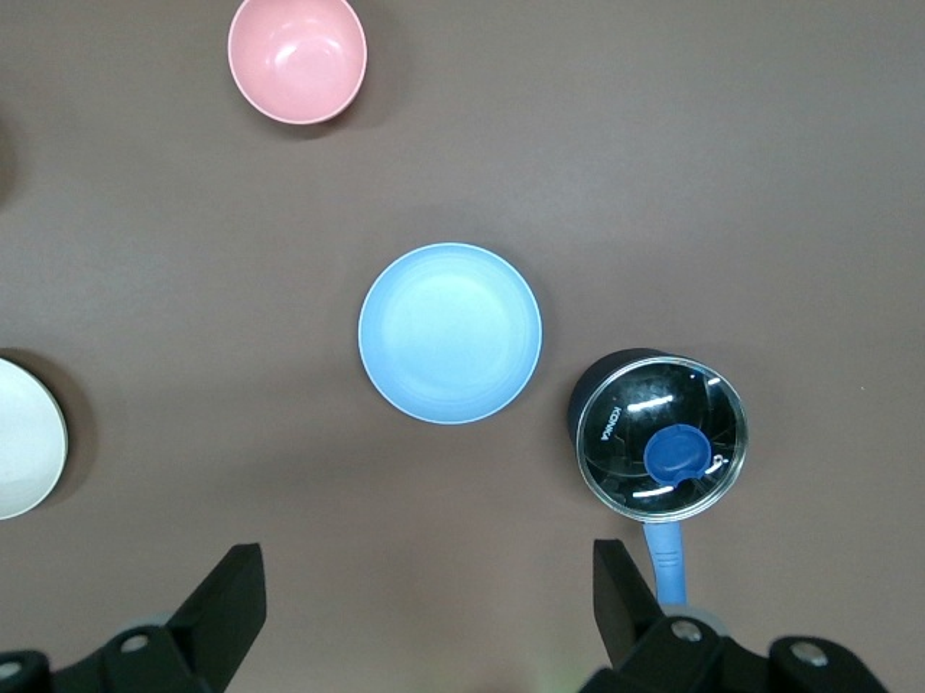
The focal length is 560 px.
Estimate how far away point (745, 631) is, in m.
0.69
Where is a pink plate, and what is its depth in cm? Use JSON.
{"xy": [297, 51], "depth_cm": 59.5}
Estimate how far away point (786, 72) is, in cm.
59.2
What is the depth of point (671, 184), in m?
0.61
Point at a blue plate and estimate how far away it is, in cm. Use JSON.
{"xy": [451, 325], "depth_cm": 63.5}
